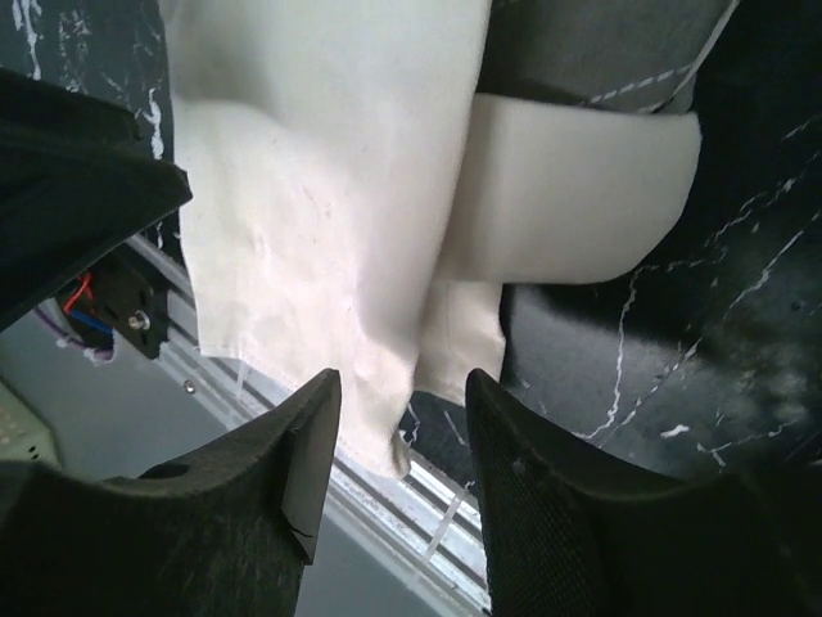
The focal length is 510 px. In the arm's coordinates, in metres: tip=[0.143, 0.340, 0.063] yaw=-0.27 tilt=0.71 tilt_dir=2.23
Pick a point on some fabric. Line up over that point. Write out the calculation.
Fabric: pixel (324, 116)
Going straight down, the gripper lands at: (466, 330)
Gap right in the image: about -0.048 m
Gap up in the image: about 0.069 m
Image right, in the arm's axes = (cos(yaw), sin(yaw)) = (cos(-0.27), sin(-0.27)) = (0.964, -0.267)
Image up, in the arm's axes = (-sin(yaw), cos(yaw)) = (0.267, 0.964)
Move = gap right * image right + gap up * image up = -0.048 * (0.964, -0.267) + 0.069 * (0.267, 0.964) = (-0.028, 0.079) m
New position = tip + move = (0.143, 0.340) + (-0.028, 0.079) = (0.115, 0.419) m
Distance to move = sqrt((-0.028)^2 + 0.079^2) = 0.084 m
Lined up to begin with (within 0.02 m)? 0.084 >= 0.02, so no
